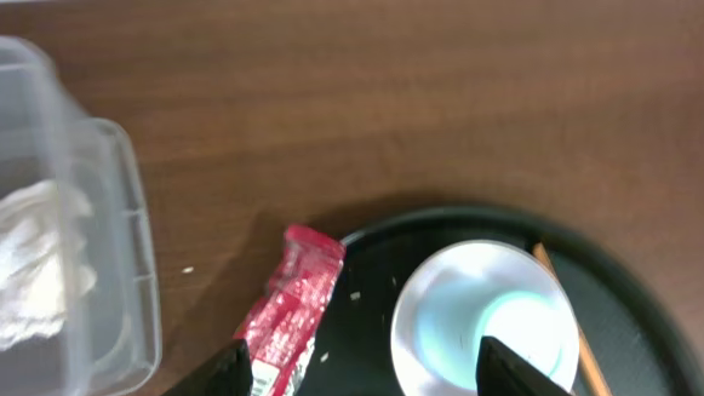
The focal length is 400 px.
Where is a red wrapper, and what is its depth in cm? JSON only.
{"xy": [278, 327], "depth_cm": 24.7}
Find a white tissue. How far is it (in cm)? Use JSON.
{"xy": [19, 237], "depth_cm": 23.7}
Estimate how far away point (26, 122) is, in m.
0.258
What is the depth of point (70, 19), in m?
0.312
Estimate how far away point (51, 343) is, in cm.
25.1
